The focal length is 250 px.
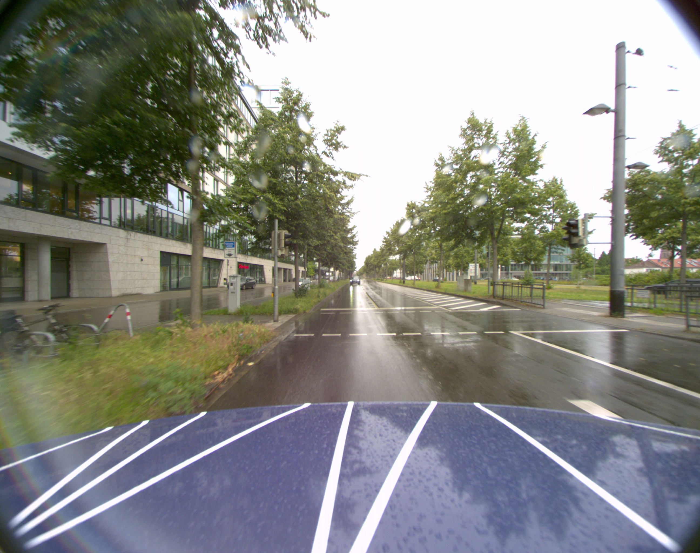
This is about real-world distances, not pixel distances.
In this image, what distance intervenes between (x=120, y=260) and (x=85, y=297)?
126 inches

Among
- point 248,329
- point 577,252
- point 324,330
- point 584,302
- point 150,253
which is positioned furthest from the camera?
point 577,252

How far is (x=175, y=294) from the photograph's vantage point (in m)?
20.7

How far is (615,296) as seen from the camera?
7834mm

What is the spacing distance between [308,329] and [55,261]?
62.6ft

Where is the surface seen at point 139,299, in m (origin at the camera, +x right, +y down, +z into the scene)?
(-14.41, 1.34, 16.73)

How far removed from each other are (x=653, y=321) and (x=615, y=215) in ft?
11.0

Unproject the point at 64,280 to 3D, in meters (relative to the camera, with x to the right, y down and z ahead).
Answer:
(-19.29, 0.08, 16.54)

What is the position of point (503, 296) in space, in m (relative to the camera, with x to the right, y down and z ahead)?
(7.79, 0.88, 12.58)

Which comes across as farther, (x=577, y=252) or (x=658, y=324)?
(x=577, y=252)

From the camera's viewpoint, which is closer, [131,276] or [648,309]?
[648,309]

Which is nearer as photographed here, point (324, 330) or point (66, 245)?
point (324, 330)

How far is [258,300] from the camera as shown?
16814 mm

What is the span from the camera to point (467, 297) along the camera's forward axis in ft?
46.9

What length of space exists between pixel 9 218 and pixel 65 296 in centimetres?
723

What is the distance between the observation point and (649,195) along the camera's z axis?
1417 cm

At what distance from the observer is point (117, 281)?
1706 cm

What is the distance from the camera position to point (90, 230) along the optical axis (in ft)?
50.0

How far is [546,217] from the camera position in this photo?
82.2ft

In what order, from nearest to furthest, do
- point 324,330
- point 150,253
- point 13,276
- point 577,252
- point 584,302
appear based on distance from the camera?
point 324,330 < point 584,302 < point 13,276 < point 150,253 < point 577,252

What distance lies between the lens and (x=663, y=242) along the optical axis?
25.6 m

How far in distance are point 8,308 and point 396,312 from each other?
60.1 ft

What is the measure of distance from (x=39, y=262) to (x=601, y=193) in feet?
116
